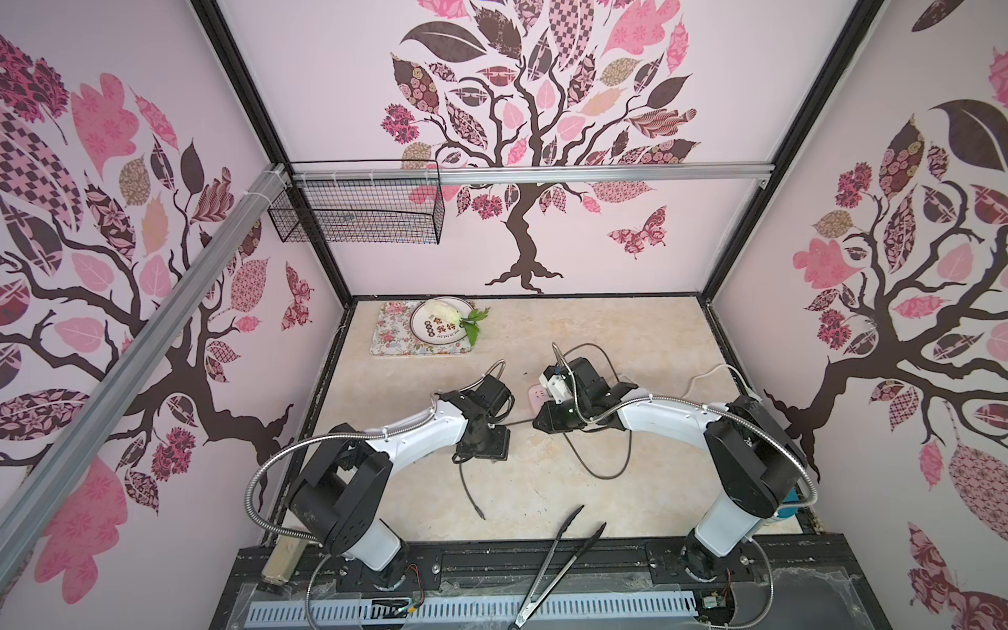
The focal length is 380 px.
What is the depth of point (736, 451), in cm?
47.0
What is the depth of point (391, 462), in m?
0.460
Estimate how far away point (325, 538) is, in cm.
43.2
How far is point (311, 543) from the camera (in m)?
0.787
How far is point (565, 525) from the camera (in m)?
0.787
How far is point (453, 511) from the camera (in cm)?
82.5
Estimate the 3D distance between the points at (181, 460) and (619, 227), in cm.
111.7
